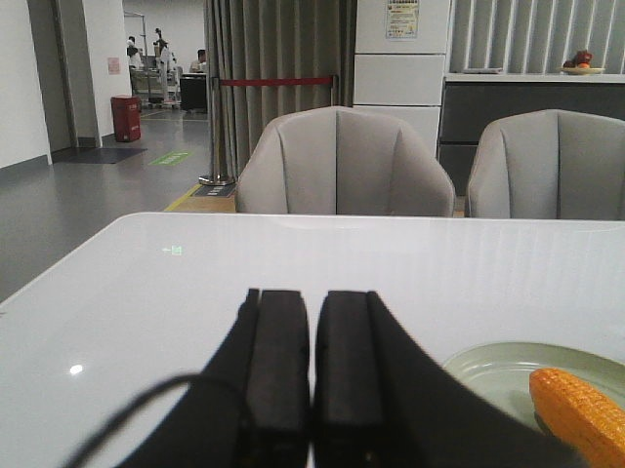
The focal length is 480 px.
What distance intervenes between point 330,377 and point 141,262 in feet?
2.131

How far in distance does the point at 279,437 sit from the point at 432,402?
23 mm

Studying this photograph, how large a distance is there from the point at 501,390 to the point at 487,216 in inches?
28.96

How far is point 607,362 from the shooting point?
0.407 meters

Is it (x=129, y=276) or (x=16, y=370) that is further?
(x=129, y=276)

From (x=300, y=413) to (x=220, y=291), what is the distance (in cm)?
54.4

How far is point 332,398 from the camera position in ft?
0.262

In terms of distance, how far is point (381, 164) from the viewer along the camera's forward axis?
3.737 feet

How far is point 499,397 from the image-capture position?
0.394 m

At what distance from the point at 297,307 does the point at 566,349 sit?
408 mm

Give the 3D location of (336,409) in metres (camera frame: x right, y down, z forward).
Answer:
(0.004, 0.032, 0.078)

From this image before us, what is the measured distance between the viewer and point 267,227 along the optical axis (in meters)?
0.843

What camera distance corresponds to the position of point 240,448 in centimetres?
7.0

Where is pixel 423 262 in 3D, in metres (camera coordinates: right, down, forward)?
(0.159, 0.073, 0.694)

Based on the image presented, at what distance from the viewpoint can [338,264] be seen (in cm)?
68.6

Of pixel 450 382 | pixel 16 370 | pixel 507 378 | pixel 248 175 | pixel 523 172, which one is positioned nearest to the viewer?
pixel 450 382

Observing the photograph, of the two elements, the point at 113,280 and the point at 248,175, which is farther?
the point at 248,175

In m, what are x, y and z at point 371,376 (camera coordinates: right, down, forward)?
(0.010, 0.029, 0.085)

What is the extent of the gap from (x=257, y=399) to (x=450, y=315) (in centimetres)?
50.7

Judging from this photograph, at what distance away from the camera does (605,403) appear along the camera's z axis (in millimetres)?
335

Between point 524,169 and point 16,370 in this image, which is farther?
point 524,169

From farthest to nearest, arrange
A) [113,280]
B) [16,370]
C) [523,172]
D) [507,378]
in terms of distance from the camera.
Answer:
1. [523,172]
2. [113,280]
3. [16,370]
4. [507,378]

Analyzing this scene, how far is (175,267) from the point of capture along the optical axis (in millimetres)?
672
